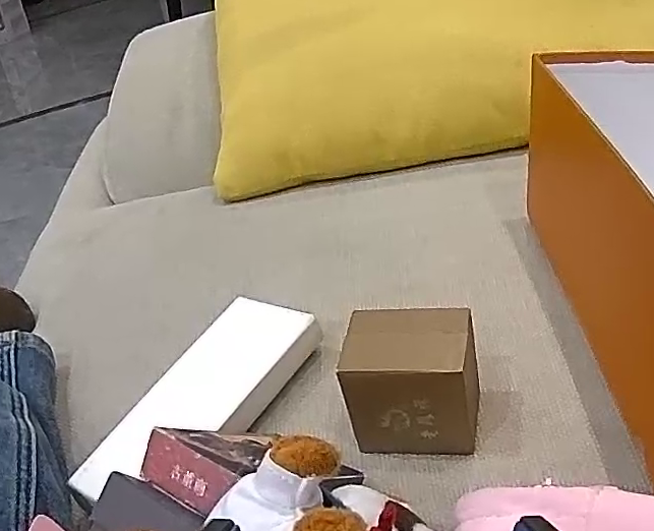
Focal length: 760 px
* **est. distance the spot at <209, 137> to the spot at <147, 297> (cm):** 18.9
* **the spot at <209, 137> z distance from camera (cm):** 70.0
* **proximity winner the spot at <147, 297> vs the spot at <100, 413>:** spot at <100, 413>
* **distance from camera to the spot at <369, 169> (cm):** 65.7
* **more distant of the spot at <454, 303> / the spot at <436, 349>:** spot at <454, 303>
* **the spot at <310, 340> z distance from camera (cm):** 46.3
